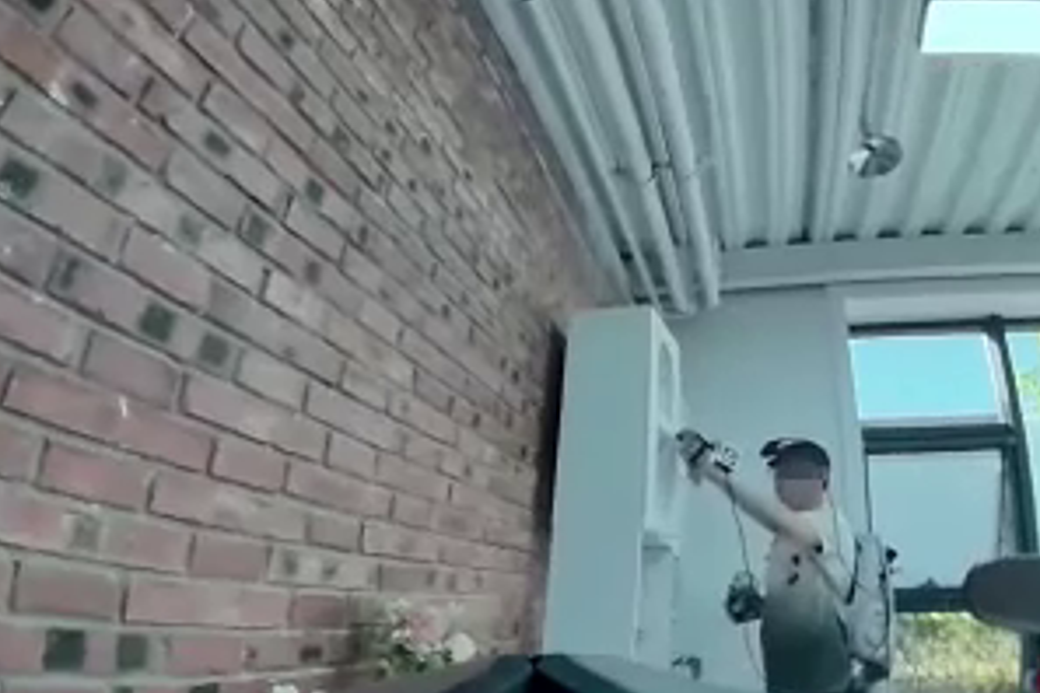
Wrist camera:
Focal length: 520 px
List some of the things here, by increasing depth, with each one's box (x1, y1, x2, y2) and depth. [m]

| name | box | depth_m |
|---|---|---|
| green plant | [364, 598, 480, 679] | 0.673 |
| white shelf unit | [543, 308, 686, 665] | 1.368 |

